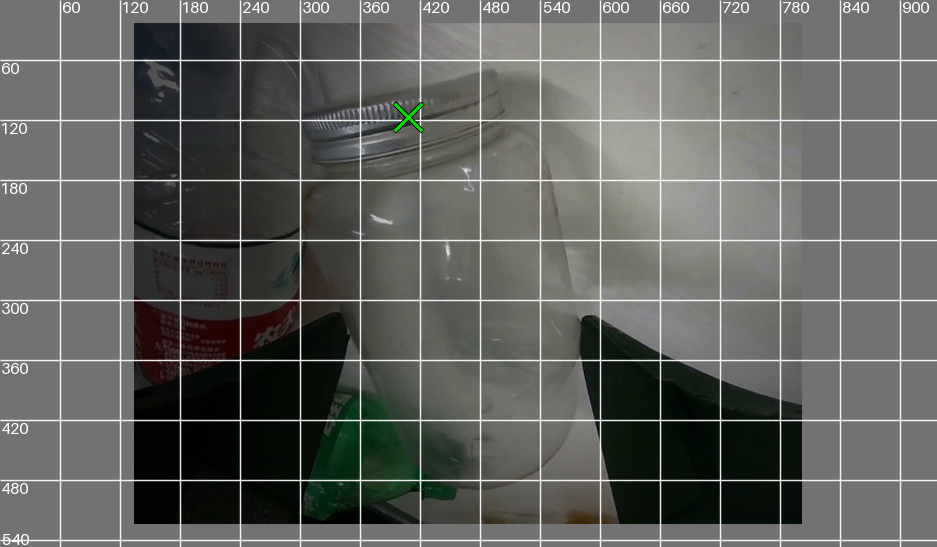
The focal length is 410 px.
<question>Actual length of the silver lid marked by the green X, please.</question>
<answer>The estimated length of the silver lid marked by the green X is 55 millimetres.</answer>
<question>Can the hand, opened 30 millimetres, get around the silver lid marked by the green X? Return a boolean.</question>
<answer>true</answer>
